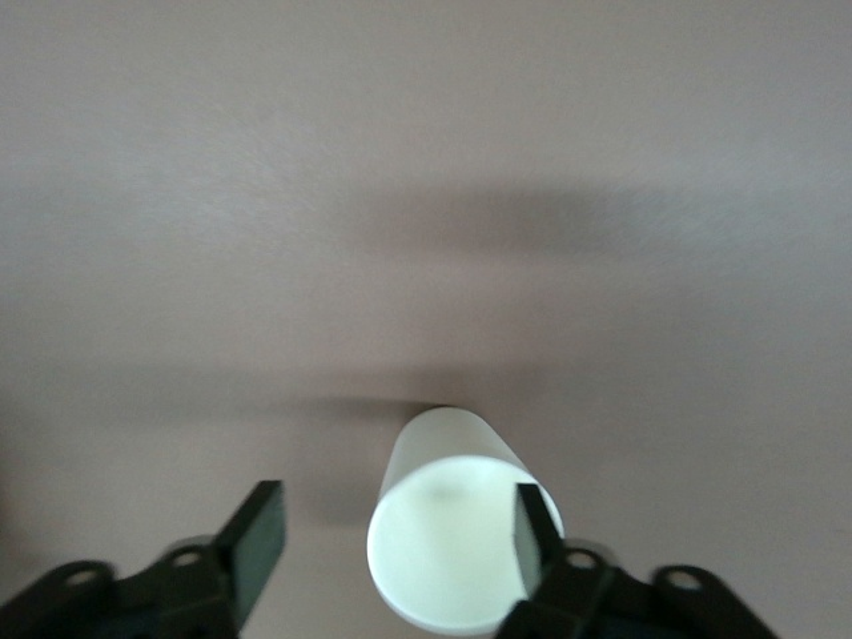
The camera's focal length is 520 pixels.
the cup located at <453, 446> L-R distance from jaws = right by 0.8 inches
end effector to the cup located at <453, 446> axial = 1.8 inches
